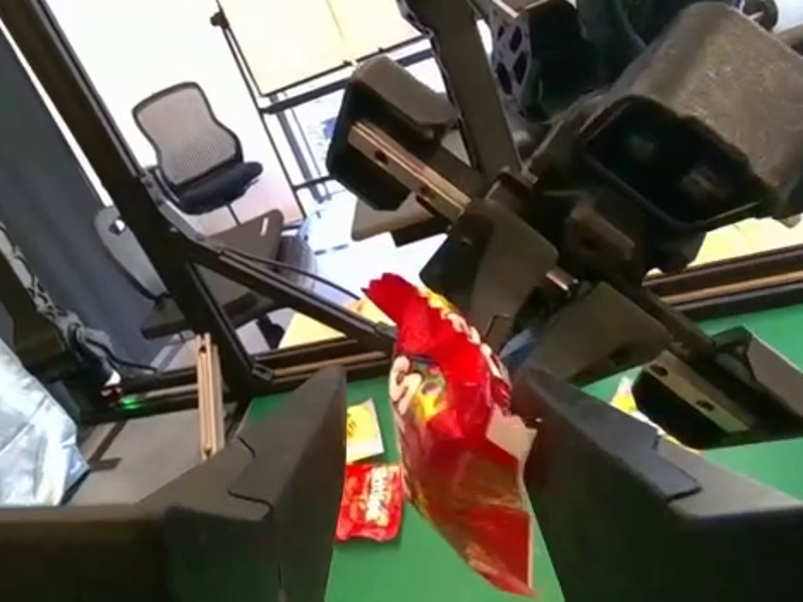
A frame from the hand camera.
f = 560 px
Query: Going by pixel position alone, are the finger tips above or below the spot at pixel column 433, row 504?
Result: above
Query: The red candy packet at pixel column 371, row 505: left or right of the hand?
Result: left
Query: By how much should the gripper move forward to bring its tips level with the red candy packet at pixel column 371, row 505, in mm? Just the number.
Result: 294
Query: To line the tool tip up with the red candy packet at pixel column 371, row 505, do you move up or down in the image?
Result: down
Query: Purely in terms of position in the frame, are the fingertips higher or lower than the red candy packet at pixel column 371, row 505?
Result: higher
